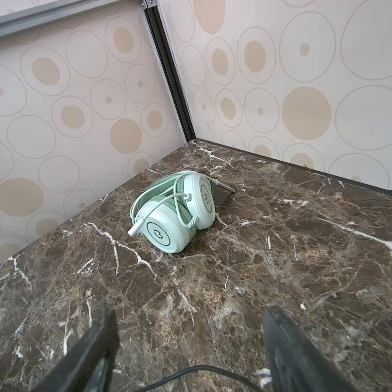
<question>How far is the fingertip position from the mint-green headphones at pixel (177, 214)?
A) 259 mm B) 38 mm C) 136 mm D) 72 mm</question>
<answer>A) 259 mm</answer>
